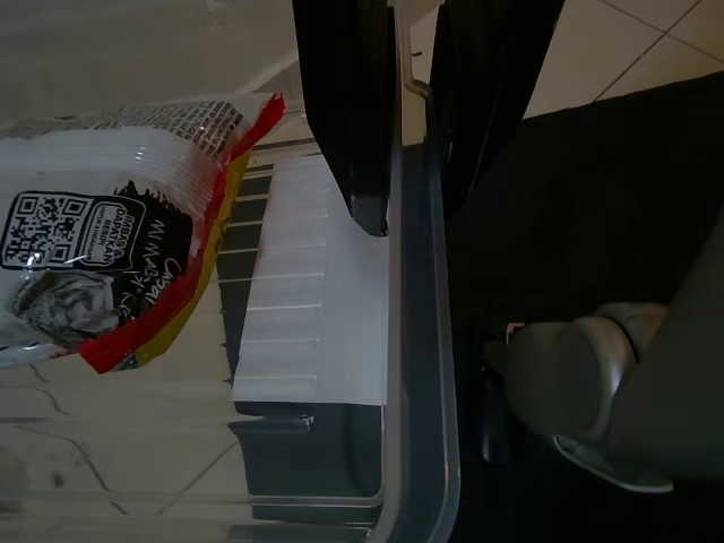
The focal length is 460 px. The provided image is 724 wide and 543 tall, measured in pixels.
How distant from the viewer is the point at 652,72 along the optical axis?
841mm

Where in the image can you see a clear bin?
(424, 397)

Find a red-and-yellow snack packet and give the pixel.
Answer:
(102,259)

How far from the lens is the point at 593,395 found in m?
0.30
